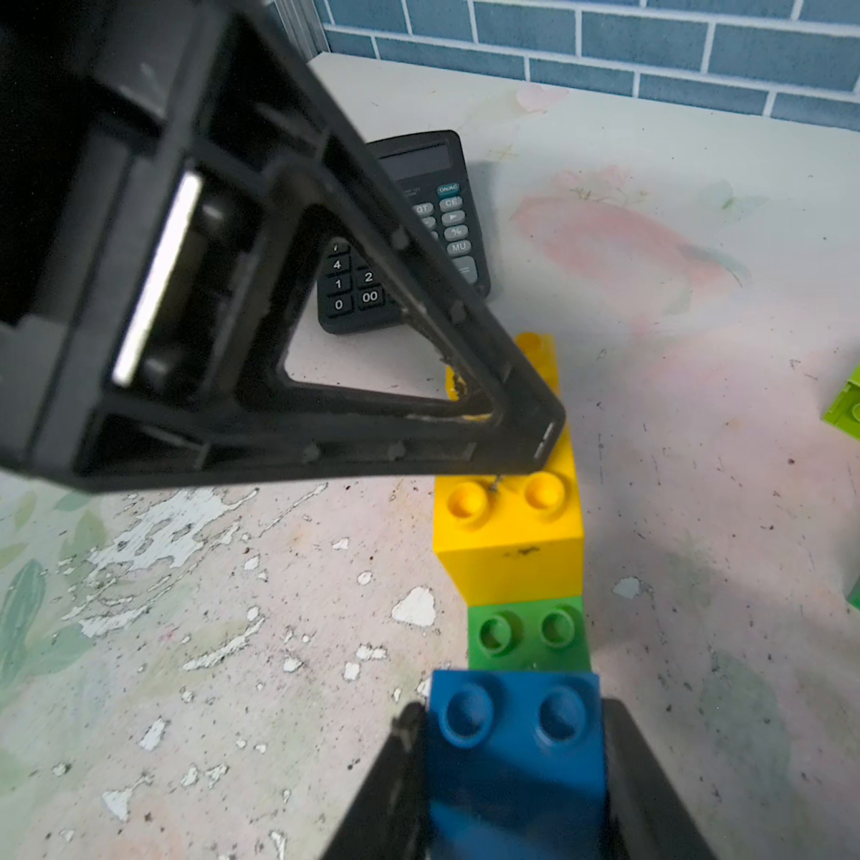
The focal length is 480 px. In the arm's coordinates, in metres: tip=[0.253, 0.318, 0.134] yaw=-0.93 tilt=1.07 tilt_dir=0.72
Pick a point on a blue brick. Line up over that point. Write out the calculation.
Blue brick: at (515, 737)
Going straight down, the gripper lands at: (505, 722)
Offset right in the image ≈ 0.004 m
Offset up in the image ≈ -0.004 m
Image right, in the arm's axes = (cos(yaw), sin(yaw)) = (cos(-0.93), sin(-0.93)) = (0.598, -0.802)
Image up, in the arm's axes = (-sin(yaw), cos(yaw)) = (0.802, 0.598)
Move = offset right × image right + offset up × image up = 0.004 × (0.598, -0.802) + (-0.004) × (0.802, 0.598) = (-0.001, -0.006) m
Target = tip + move = (0.253, 0.318) + (-0.001, -0.006) = (0.252, 0.312) m
Distance to move = √((-0.001)² + (-0.006)²) = 0.006 m
Lined up to begin with (within 0.02 m)? 0.006 < 0.02, so yes
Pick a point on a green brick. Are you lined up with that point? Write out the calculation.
Green brick: at (528, 633)
Going straight down, the gripper lands at: (505, 722)
Offset right in the image ≈ 0.004 m
Offset up in the image ≈ 0.019 m
Image right, in the arm's axes = (cos(yaw), sin(yaw)) = (cos(-0.93), sin(-0.93)) = (0.598, -0.802)
Image up, in the arm's axes = (-sin(yaw), cos(yaw)) = (0.802, 0.598)
Move = offset right × image right + offset up × image up = 0.004 × (0.598, -0.802) + 0.019 × (0.802, 0.598) = (0.018, 0.008) m
Target = tip + move = (0.253, 0.318) + (0.018, 0.008) = (0.271, 0.326) m
Distance to move = √(0.018² + 0.008²) = 0.01970 m
Lined up (within 0.02 m)? 0.01970 < 0.02, so yes
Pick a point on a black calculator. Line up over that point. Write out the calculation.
Black calculator: at (456, 218)
Going straight down, the gripper lands at: (505, 722)
Offset right in the image ≈ -0.050 m
Offset up in the image ≈ 0.317 m
Image right, in the arm's axes = (cos(yaw), sin(yaw)) = (cos(-0.93), sin(-0.93)) = (0.598, -0.802)
Image up, in the arm's axes = (-sin(yaw), cos(yaw)) = (0.802, 0.598)
Move = offset right × image right + offset up × image up = -0.050 × (0.598, -0.802) + 0.317 × (0.802, 0.598) = (0.224, 0.230) m
Target = tip + move = (0.253, 0.318) + (0.224, 0.230) = (0.477, 0.548) m
Distance to move = √(0.224² + 0.230²) = 0.321 m
Lined up to begin with (within 0.02 m)? 0.321 ≥ 0.02, so no
